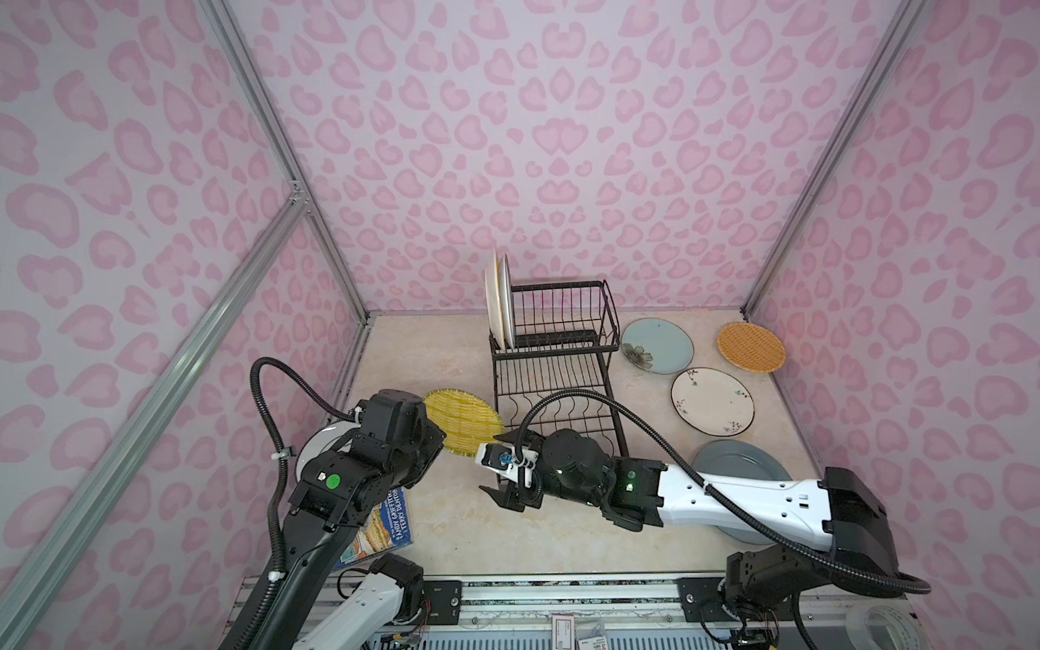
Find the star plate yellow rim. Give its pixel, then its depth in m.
(492, 279), 0.725 m
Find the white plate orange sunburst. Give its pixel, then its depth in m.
(508, 319), 0.917 m
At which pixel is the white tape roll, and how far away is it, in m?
(907, 637), 0.693 m
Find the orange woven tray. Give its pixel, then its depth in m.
(752, 348), 1.127 m
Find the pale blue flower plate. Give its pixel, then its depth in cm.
(659, 346), 113.2 cm
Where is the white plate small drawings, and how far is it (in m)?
(709, 400), 1.024 m
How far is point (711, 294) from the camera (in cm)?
122.9
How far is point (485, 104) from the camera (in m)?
0.839
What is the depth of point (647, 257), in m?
1.126
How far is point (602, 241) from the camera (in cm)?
108.5
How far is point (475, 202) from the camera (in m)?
0.997
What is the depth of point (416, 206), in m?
1.001
